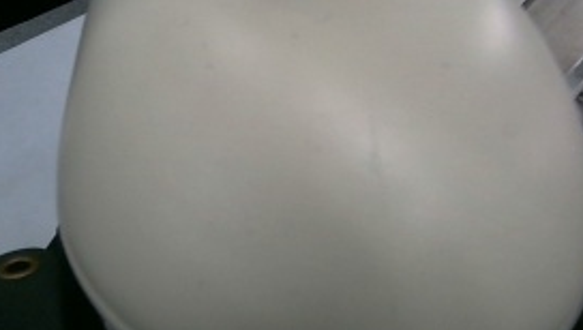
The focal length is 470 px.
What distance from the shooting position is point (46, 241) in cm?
32.7

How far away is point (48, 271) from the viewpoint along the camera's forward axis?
73 mm

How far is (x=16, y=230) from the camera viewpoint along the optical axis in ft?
1.080

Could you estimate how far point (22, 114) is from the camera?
39.7 cm

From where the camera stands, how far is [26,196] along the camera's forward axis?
0.348m

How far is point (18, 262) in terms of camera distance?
75 mm

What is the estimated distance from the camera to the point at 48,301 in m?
0.067

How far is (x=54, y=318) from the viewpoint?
64mm

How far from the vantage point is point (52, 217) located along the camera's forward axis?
0.340 meters
